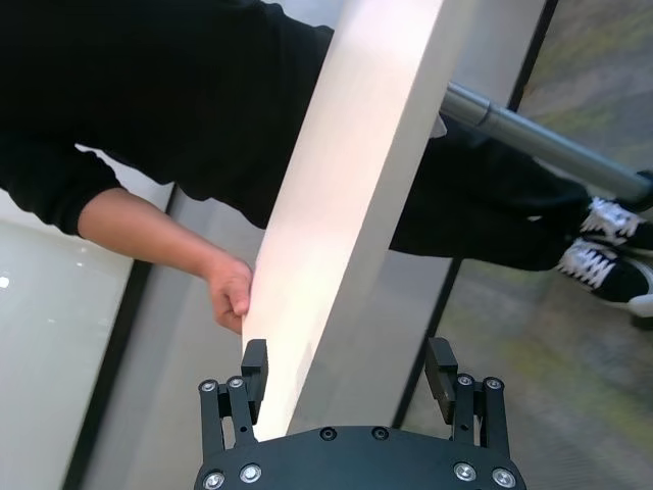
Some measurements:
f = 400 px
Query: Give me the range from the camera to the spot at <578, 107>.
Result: 114.2 centimeters
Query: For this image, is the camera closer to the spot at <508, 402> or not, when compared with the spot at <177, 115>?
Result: nope
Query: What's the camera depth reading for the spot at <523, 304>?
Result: 110.6 centimeters
